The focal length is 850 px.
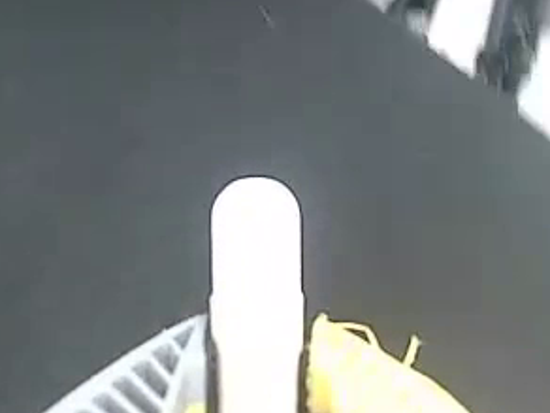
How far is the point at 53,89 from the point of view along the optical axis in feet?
0.989

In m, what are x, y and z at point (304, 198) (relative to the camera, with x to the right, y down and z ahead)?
(0.012, -0.003, 0.345)

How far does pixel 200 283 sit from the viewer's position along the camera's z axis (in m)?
0.317

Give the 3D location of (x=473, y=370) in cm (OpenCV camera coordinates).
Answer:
(8.6, 7.1, 37.6)

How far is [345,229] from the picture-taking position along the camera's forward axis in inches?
13.88

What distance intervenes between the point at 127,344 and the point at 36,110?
3.42 inches

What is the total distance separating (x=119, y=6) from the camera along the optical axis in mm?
318

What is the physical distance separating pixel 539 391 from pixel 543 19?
972mm

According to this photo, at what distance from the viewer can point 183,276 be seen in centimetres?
31.3

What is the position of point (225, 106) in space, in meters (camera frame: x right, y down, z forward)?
(-0.020, -0.039, 0.333)

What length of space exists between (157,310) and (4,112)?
0.087 meters

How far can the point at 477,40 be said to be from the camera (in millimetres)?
1202

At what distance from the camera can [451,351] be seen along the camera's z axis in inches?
14.61

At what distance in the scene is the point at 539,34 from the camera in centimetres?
124.2

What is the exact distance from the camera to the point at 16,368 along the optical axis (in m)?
0.281

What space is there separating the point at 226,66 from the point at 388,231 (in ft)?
0.322

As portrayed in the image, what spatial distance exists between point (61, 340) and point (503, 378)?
0.199 m

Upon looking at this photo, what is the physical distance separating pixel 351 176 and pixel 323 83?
0.134 feet
